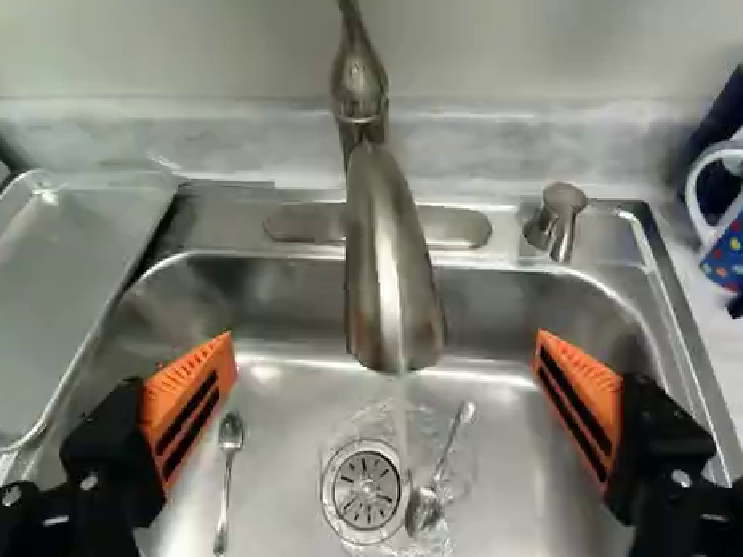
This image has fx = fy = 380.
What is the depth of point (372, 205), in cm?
19.5
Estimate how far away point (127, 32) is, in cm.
39.5
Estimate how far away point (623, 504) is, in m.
0.12
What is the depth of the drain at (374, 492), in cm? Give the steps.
True size ≈ 11.1 cm
Edges: (321, 492), (407, 492)
Size in pixels = 407 - 321 = 86 px
Distance = focal length * true size / size in pixels = 380 * 11.1 / 86 = 49.0 cm
